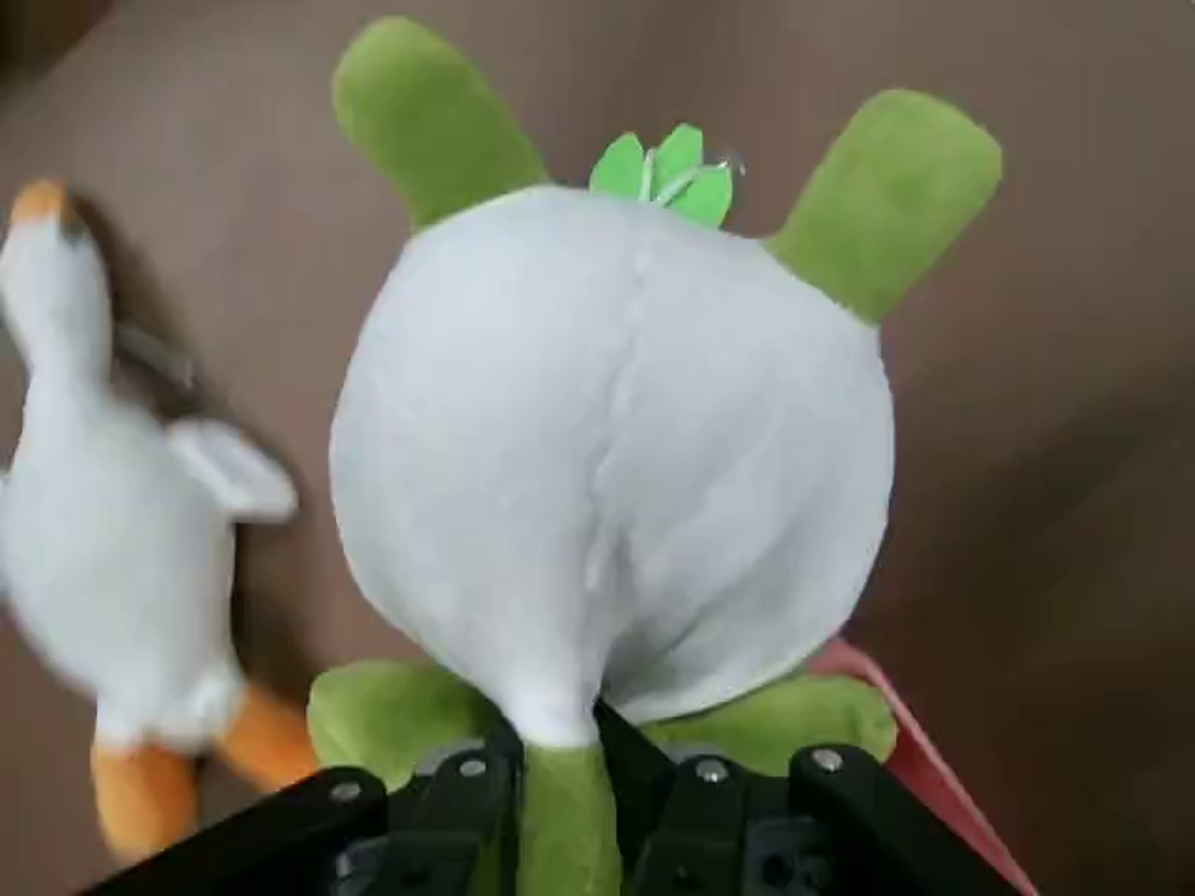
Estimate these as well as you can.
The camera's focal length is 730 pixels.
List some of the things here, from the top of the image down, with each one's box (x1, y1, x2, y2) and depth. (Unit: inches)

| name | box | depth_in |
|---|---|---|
| white duck plush toy | [0, 181, 314, 861] | 13.9 |
| pink fabric item | [808, 638, 1038, 896] | 12.5 |

